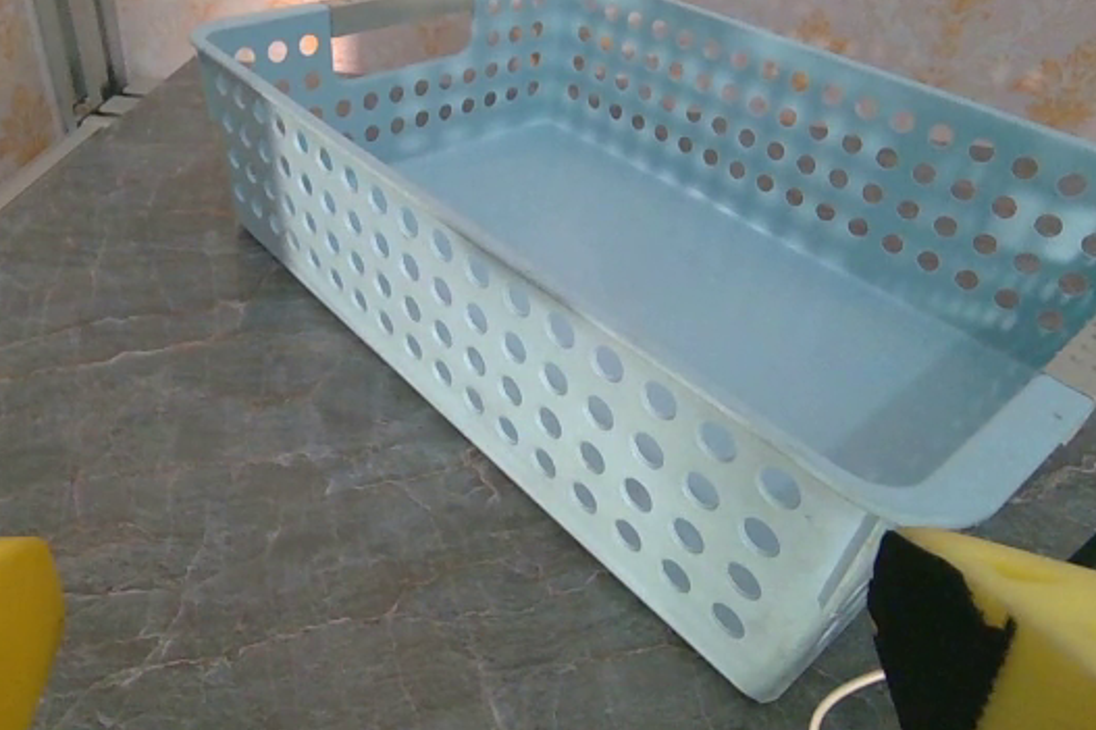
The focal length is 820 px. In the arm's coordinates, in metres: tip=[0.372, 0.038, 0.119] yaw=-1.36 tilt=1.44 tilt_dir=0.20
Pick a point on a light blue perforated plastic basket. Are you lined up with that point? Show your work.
Light blue perforated plastic basket: pixel (762, 300)
Going straight down, the gripper lands: below the picture
Error right in the picture ≈ 0.125 m
Error up in the picture ≈ 0.206 m
Picture right, in the arm's axes = (cos(yaw), sin(yaw)) = (cos(-1.36), sin(-1.36)) = (0.209, -0.978)
Picture up, in the arm's axes = (-sin(yaw), cos(yaw)) = (0.978, 0.209)
Move = error right * picture right + error up * picture up = 0.125 * (0.209, -0.978) + 0.206 * (0.978, 0.209) = (0.228, -0.079) m
New position = tip + move = (0.372, 0.038) + (0.228, -0.079) = (0.600, -0.041) m
Distance to move = sqrt(0.228^2 + (-0.079)^2) = 0.241 m
Lined up (within 0.02 m)? 0.241 >= 0.02, so no
